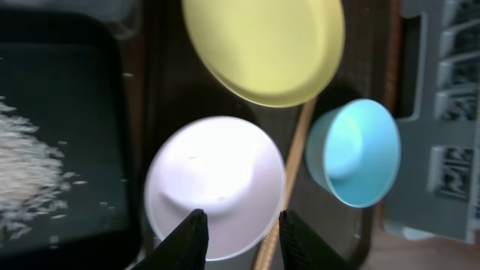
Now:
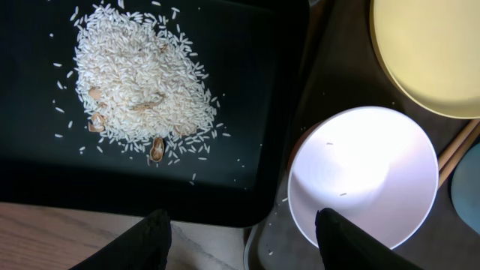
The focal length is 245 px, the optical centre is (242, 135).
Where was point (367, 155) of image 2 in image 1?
[230, 158]
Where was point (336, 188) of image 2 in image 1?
[210, 195]
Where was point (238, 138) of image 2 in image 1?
[96, 181]
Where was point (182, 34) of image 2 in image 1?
out of view
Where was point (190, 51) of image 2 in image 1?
[4, 106]
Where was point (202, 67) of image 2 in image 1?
[28, 120]
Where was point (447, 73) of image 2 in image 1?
[273, 72]
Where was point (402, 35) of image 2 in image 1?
[227, 48]
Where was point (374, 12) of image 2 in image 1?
[191, 33]
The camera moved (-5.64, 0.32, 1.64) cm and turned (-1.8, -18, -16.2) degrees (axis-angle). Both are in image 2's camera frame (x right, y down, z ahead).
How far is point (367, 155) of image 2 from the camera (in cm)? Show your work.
Match in image 1: (230, 158)
Lens distortion: small
Without the rotation = (230, 158) rotated by (1.8, 18, 16.2) degrees = (302, 158)
Parallax in x = 302 − 367 = -65 px
Pixels from centre = 302 − 242 = 60 px
Depth = (focal length × move right − pixels from centre × move ahead) ÷ parallax = (245 × (-5.64) − 60 × 1.64) ÷ (-65) = (-1381.8 − 98.4) ÷ (-65) = -1480.2 ÷ (-65) = 22.8 cm
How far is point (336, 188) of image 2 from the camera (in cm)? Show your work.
Match in image 1: (210, 195)
Lens distortion: small
Without the rotation = (210, 195) rotated by (1.8, 18, 16.2) degrees = (272, 186)
Parallax in x = 272 − 336 = -64 px
Pixels from centre = 272 − 242 = 30 px
Depth = (focal length × move right − pixels from centre × move ahead) ÷ parallax = (245 × (-5.64) − 30 × 1.64) ÷ (-64) = (-1381.8 − 49.2) ÷ (-64) = -1431 ÷ (-64) = 22.4 cm
